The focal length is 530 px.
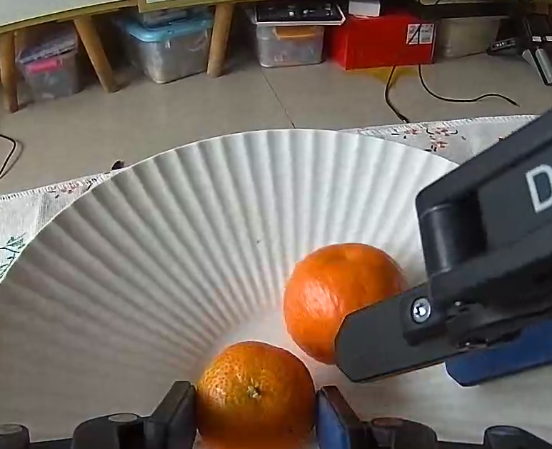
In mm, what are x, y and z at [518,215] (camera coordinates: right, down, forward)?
(31, -2, 63)

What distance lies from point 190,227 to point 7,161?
779 millimetres

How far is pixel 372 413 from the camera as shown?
0.520ft

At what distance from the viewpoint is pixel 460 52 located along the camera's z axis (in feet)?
3.741

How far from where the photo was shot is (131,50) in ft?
3.389

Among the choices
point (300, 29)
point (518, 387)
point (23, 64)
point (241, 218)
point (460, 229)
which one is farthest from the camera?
point (300, 29)

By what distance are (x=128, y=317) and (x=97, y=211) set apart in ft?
0.140

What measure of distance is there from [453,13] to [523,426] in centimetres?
110.8

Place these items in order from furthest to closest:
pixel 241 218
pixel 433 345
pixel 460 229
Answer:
1. pixel 241 218
2. pixel 433 345
3. pixel 460 229

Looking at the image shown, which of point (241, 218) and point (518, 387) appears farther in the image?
point (241, 218)

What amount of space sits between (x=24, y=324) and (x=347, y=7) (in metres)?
1.017

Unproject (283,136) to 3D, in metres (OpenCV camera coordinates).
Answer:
(0.003, -0.036, 0.217)

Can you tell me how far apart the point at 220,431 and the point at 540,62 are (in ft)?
3.994

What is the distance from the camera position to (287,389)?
0.134 metres

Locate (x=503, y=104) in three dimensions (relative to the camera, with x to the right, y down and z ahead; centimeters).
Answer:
(46.1, -25.2, 99.8)

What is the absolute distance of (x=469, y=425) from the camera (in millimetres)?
143

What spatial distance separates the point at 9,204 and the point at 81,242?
95 millimetres

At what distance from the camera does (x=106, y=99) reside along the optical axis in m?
0.990

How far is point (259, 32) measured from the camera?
1.026 meters

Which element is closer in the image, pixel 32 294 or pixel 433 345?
pixel 433 345

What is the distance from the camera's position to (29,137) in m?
0.892

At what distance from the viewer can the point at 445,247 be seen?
0.072m

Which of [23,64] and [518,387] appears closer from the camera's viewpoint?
[518,387]
